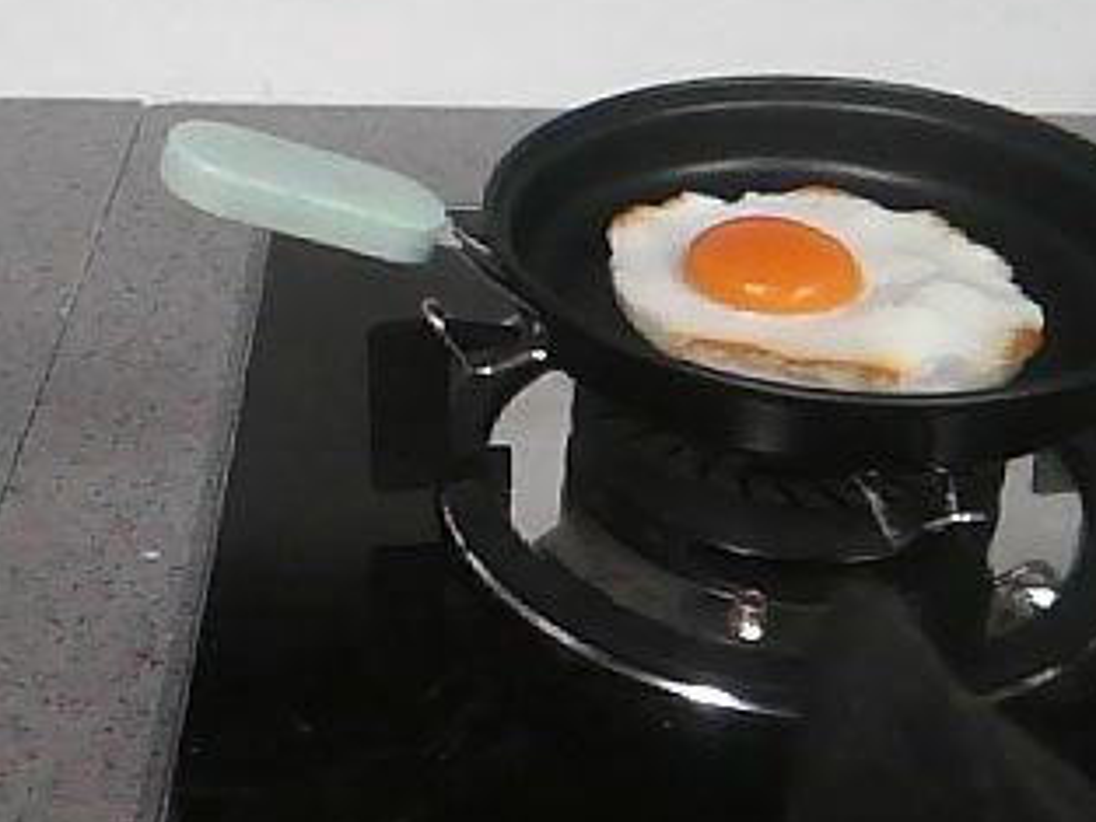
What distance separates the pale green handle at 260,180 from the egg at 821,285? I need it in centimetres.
13.9

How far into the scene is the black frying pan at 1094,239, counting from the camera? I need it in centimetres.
43.7

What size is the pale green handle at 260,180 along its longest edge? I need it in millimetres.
64

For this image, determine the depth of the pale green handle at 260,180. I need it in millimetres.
366

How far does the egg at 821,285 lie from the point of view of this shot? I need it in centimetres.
41.0

